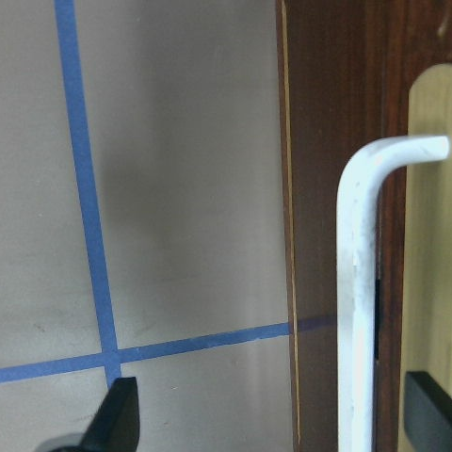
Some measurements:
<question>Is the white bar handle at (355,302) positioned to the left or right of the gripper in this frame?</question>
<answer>right</answer>
